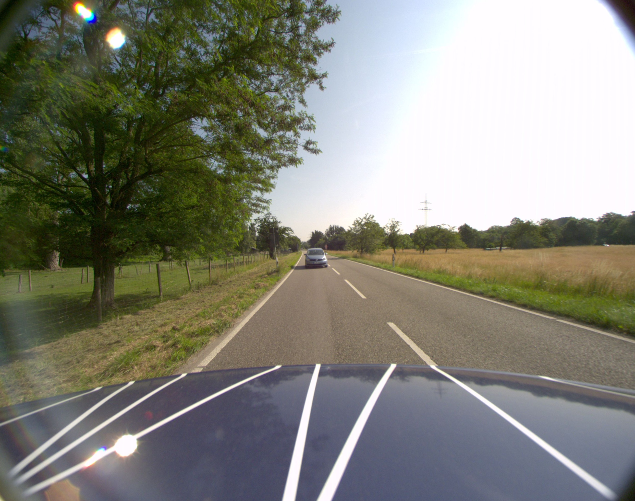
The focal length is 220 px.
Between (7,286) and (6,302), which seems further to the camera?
(7,286)

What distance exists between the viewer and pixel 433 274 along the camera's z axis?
10450 mm

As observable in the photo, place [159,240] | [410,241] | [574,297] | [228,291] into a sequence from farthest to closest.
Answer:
[410,241] → [228,291] → [159,240] → [574,297]

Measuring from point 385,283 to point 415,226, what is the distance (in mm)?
48002

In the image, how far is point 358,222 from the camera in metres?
32.6

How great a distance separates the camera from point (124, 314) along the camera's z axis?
856 cm

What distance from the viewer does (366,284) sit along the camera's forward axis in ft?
31.4

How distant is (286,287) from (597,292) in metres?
9.40

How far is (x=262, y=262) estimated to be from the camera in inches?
1056

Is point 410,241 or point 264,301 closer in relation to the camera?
point 264,301

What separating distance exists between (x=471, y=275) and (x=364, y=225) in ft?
82.3

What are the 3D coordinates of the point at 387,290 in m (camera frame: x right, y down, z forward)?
(2.49, 1.37, 8.05)

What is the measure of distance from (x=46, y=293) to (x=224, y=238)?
53.3 feet

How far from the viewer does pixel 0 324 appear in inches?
337

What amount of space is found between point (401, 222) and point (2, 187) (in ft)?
158

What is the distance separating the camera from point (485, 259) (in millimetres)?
28444

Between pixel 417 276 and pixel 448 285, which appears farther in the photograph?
pixel 417 276

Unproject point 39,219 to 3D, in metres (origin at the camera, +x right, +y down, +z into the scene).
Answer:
(-39.60, -4.74, 31.59)

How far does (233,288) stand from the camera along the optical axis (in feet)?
35.5

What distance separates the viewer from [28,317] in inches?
369

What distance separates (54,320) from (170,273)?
68.7 ft

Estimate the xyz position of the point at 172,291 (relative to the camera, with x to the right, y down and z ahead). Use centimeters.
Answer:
(-878, 234, 1343)

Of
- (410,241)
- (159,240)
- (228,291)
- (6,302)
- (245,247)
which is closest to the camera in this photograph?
(159,240)
